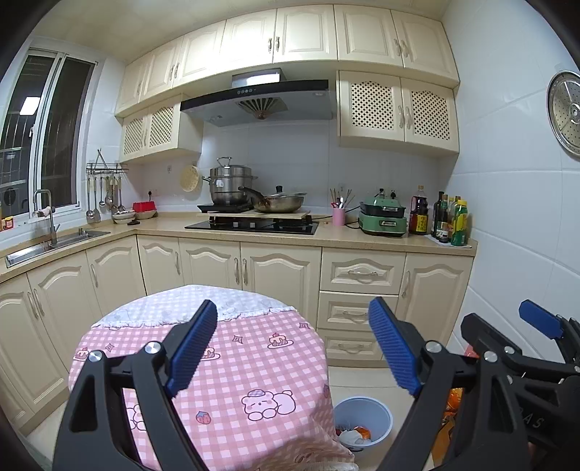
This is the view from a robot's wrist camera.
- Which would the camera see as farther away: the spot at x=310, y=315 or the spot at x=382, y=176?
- The spot at x=382, y=176.
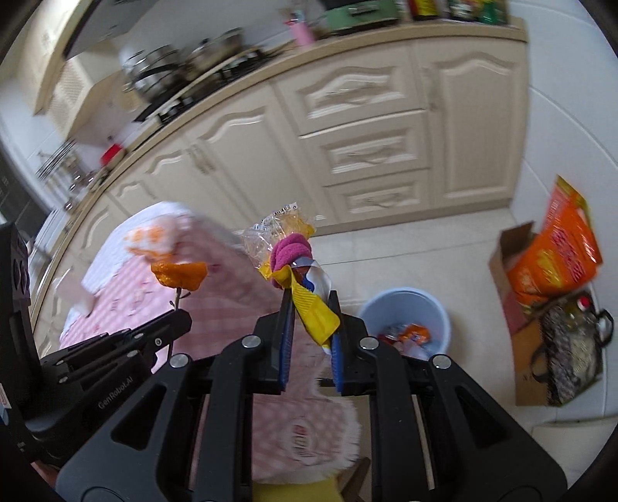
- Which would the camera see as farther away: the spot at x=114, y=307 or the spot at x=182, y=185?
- The spot at x=182, y=185.
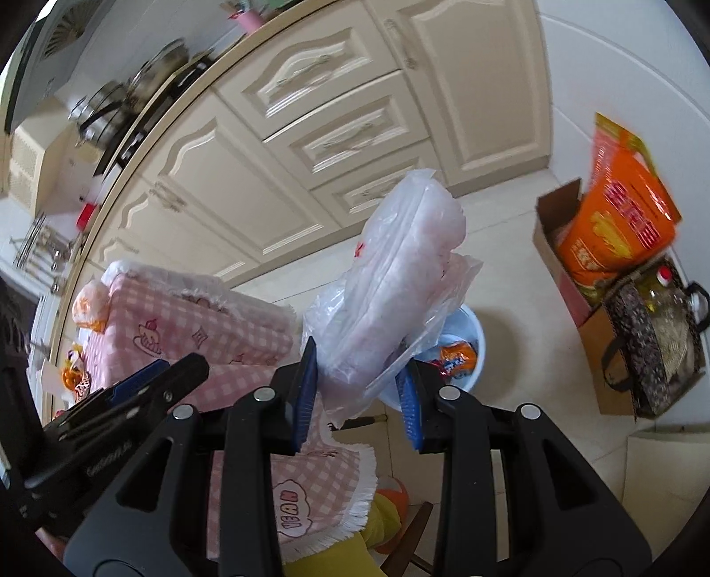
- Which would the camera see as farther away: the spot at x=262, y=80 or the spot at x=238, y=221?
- The spot at x=238, y=221.
